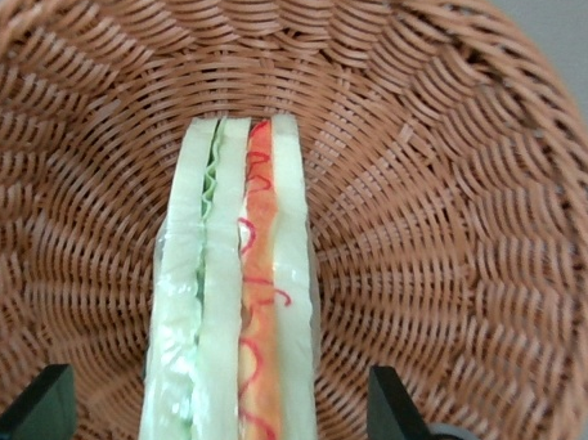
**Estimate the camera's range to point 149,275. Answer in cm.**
24 cm

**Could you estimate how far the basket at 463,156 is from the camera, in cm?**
22 cm

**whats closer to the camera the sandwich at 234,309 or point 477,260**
the sandwich at 234,309

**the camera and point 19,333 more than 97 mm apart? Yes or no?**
yes

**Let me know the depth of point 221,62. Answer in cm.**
22 cm

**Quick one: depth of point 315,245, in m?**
0.24 m

